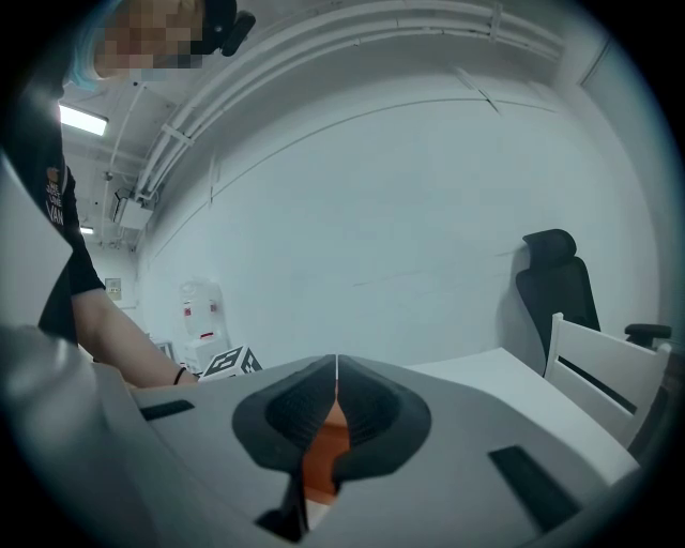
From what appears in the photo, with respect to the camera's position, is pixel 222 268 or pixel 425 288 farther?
pixel 222 268

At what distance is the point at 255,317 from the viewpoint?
99.7 cm

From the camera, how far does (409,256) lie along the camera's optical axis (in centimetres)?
72.2

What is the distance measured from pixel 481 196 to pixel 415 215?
367 mm

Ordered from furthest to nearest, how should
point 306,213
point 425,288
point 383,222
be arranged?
point 306,213
point 383,222
point 425,288

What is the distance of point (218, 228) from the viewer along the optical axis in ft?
3.811

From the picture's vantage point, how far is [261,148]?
1.061 metres

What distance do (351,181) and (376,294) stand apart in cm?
62.1

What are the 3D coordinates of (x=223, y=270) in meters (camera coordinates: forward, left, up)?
(1.122, 0.945, 0.027)

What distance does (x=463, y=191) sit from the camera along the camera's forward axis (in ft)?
2.098

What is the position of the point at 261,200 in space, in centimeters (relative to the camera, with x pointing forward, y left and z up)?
(100.8, 56.0, 51.0)

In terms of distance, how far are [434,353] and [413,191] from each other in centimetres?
80.3

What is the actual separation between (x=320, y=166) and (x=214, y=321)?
137.1cm

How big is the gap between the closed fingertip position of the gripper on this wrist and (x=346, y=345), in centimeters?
76.6

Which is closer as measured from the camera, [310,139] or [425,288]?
[425,288]

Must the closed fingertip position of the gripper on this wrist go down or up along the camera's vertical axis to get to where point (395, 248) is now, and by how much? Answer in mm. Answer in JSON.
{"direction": "up", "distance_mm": 171}

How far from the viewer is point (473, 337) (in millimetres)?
614

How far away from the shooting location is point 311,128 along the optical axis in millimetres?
912

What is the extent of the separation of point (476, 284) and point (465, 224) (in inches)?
11.31

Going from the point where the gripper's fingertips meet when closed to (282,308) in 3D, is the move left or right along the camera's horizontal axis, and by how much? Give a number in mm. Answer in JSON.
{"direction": "left", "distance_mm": 352}

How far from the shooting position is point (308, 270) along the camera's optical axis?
0.876 metres

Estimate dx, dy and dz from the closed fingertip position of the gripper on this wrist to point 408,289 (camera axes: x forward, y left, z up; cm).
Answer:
(61.3, -31.7, -2.1)

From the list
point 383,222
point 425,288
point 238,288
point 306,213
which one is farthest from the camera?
point 238,288

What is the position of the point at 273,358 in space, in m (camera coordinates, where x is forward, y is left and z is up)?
(0.948, 0.449, -0.556)

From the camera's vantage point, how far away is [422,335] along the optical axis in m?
0.691

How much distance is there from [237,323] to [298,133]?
1.487 metres
